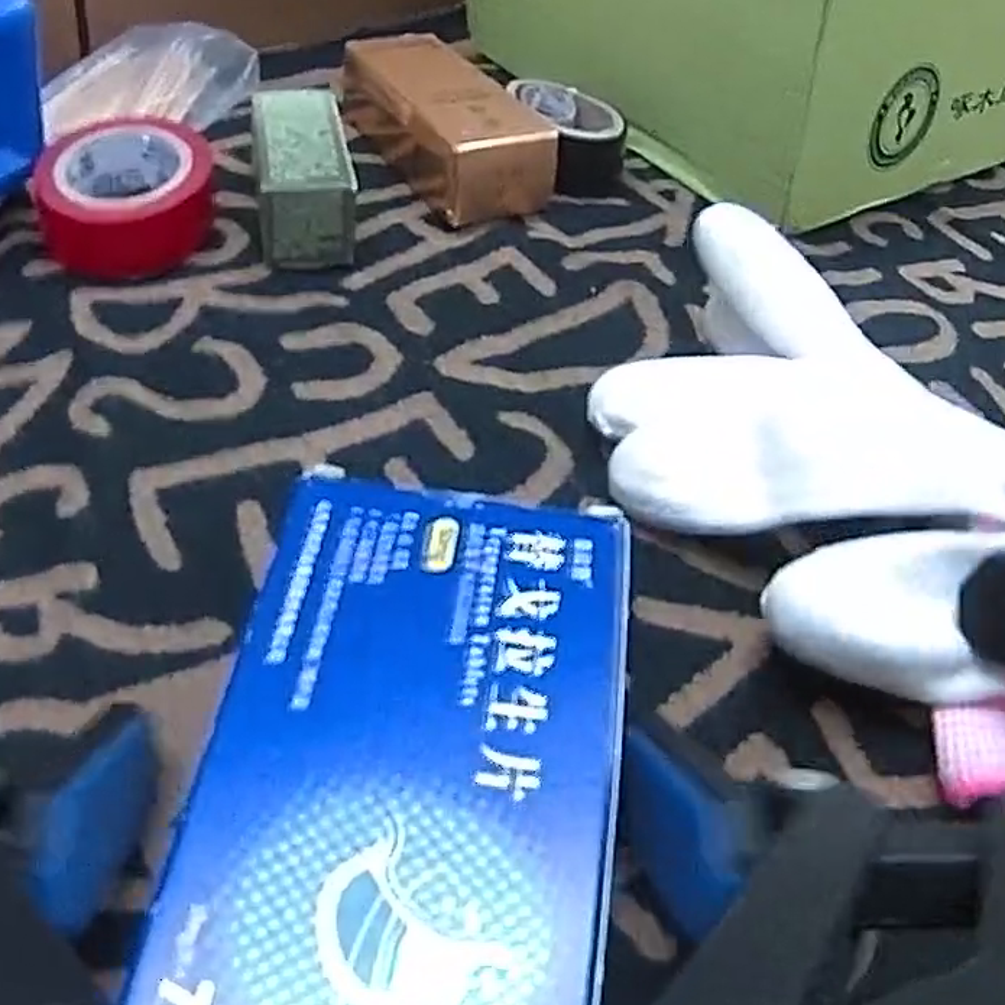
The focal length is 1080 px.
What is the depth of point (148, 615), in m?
0.187
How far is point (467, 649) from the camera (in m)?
0.153
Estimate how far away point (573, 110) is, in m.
0.305
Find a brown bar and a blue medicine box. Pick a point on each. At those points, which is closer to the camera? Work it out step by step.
Brown bar: pixel (476, 155), depth ≈ 27.5 cm
Blue medicine box: pixel (395, 833), depth ≈ 13.1 cm
Comparison: 13.1 < 27.5
Closer to the camera: blue medicine box
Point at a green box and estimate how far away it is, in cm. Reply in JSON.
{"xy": [797, 75], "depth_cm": 25.6}
